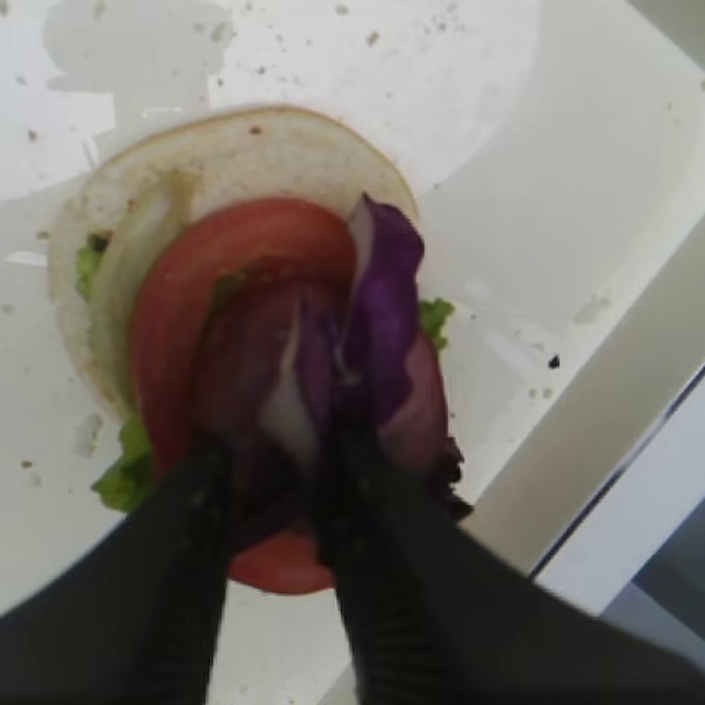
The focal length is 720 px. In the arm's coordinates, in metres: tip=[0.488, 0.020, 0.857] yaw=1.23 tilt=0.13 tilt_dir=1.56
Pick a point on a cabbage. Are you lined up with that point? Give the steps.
Cabbage: at (373, 315)
Spot straight below the gripper: (285, 484)
Offset right in the picture ≈ 0.018 m
Offset up in the picture ≈ 0.025 m
Picture right, in the arm's axes = (cos(yaw), sin(yaw)) = (cos(1.23), sin(1.23)) = (0.334, 0.942)
Picture up, in the arm's axes = (-sin(yaw), cos(yaw)) = (-0.942, 0.334)
Move = offset right × picture right + offset up × picture up = 0.018 × (0.334, 0.942) + 0.025 × (-0.942, 0.334) = (-0.018, 0.025) m
New position = tip + move = (0.488, 0.020) + (-0.018, 0.025) = (0.470, 0.045) m
Length of the move = √((-0.018)² + 0.025²) = 0.031 m
Lined up (within 0.02 m)? 0.031 ≥ 0.02, so no
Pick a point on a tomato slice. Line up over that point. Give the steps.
Tomato slice: at (206, 294)
Spot straight below the gripper: (285, 484)
Offset right in the picture ≈ -0.011 m
Offset up in the picture ≈ 0.023 m
Picture right, in the arm's axes = (cos(yaw), sin(yaw)) = (cos(1.23), sin(1.23)) = (0.334, 0.942)
Picture up, in the arm's axes = (-sin(yaw), cos(yaw)) = (-0.942, 0.334)
Move = offset right × picture right + offset up × picture up = -0.011 × (0.334, 0.942) + 0.023 × (-0.942, 0.334) = (-0.025, -0.003) m
New position = tip + move = (0.488, 0.020) + (-0.025, -0.003) = (0.463, 0.017) m
Length of the move = √((-0.025)² + (-0.003)²) = 0.025 m
Lined up before the move (within 0.02 m)? 0.025 ≥ 0.02, so no
